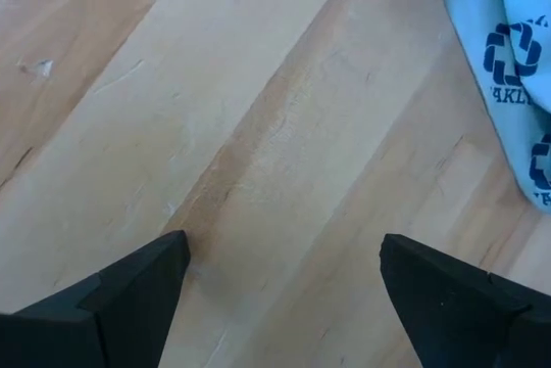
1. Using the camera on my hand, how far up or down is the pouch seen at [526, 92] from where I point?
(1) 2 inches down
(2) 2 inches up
(2)
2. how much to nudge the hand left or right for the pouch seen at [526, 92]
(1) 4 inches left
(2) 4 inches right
(2)
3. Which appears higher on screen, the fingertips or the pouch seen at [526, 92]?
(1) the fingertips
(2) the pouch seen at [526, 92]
(2)
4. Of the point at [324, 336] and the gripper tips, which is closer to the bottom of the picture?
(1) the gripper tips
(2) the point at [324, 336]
(2)
